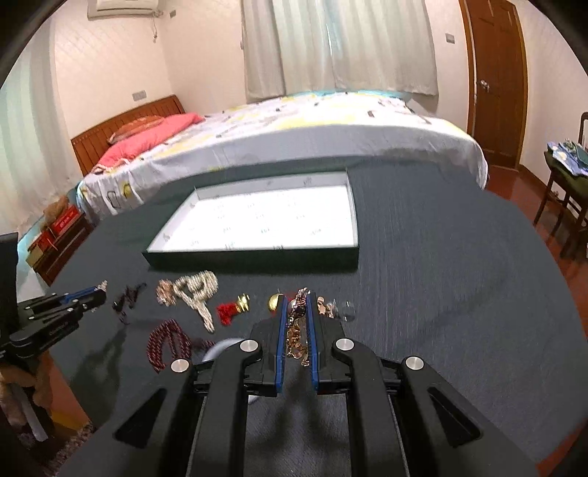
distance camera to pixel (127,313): 26 cm
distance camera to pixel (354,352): 7 cm
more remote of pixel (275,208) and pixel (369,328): Pixel (275,208)
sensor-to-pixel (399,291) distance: 23 cm
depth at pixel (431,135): 48 cm
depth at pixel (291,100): 140 cm
